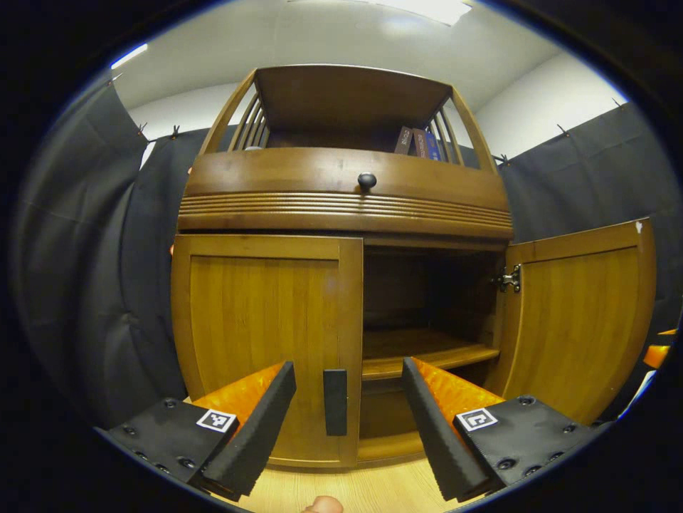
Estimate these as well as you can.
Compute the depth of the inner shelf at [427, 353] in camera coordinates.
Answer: 0.364 metres
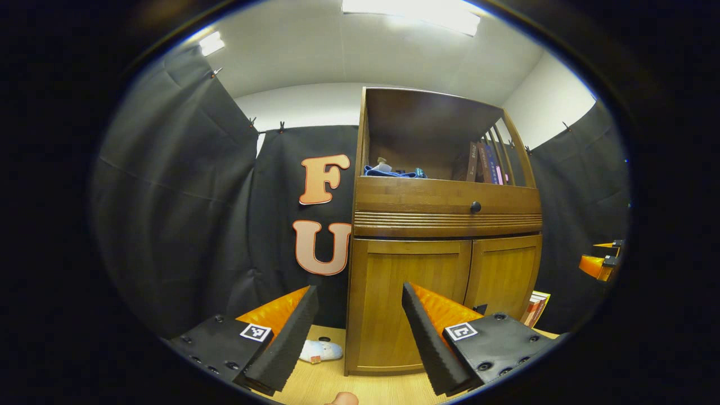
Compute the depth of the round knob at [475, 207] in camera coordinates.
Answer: 0.356 metres
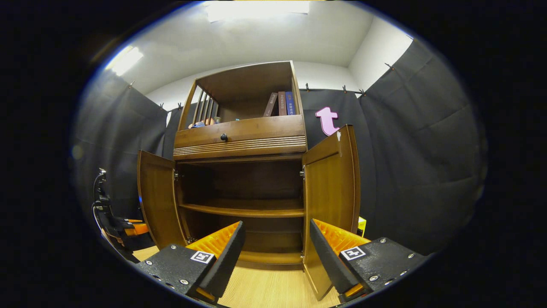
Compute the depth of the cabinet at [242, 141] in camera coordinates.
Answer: 0.435 metres
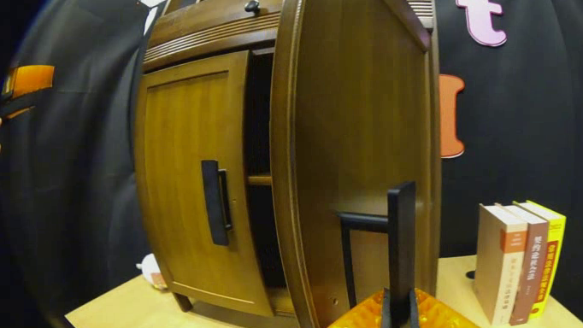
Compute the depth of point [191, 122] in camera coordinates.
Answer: 0.397 metres
